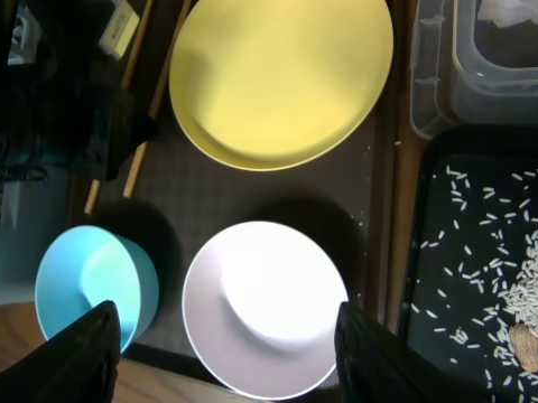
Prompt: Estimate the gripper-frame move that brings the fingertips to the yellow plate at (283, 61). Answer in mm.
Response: The fingertips will meet the yellow plate at (283, 61) after a gripper-frame move of 49 mm right, 51 mm up and 257 mm forward.

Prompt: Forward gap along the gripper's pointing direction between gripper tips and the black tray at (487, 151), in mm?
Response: Something like 164 mm.

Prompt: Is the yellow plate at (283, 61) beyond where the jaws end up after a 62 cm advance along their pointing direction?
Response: no

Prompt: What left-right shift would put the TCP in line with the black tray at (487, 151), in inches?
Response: 6.9 in right.

